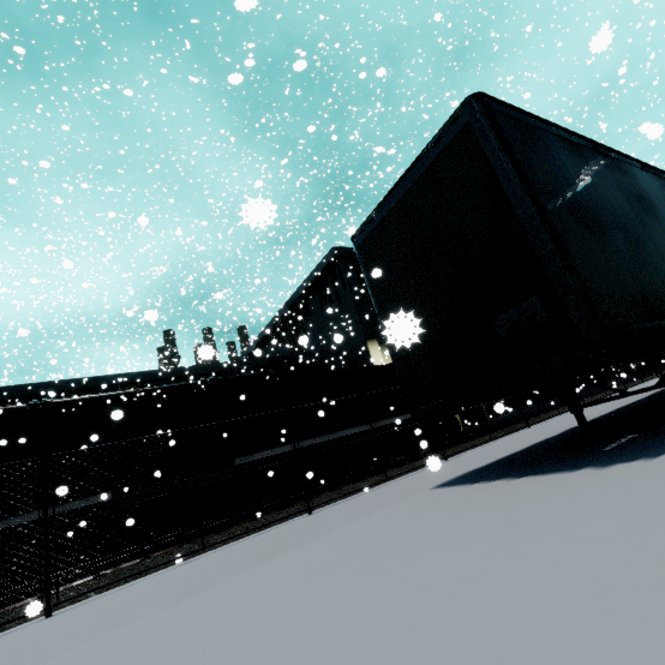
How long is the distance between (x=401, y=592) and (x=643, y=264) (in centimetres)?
436

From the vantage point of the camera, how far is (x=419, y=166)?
4536 mm

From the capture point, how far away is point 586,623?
1.11 m

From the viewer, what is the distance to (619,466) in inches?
111

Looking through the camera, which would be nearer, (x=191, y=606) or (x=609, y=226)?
(x=191, y=606)

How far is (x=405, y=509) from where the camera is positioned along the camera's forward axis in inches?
156

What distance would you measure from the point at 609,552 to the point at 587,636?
0.60m

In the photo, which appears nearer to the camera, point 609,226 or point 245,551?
point 609,226

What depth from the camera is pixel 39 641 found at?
4.13 metres

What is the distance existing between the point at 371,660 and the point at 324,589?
1.00 m

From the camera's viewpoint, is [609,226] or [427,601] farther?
[609,226]

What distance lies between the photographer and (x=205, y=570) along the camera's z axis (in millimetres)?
5157

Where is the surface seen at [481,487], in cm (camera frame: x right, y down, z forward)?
(149, 153, 374)

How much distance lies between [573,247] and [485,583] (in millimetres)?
3000

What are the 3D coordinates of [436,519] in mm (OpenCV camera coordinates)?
(854, 1513, 3101)

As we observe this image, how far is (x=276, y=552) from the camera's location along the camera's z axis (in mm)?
5813

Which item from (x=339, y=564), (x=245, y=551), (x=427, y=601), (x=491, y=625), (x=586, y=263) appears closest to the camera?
(x=491, y=625)

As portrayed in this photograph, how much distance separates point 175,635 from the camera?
91.0 inches

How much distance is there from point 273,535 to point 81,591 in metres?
3.04

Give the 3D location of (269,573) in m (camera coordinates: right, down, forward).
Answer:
(-0.48, 1.89, 3.08)

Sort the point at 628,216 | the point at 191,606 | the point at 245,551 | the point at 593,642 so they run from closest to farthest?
the point at 593,642, the point at 191,606, the point at 628,216, the point at 245,551

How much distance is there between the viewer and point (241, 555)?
231 inches

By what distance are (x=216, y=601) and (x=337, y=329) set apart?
28754 mm
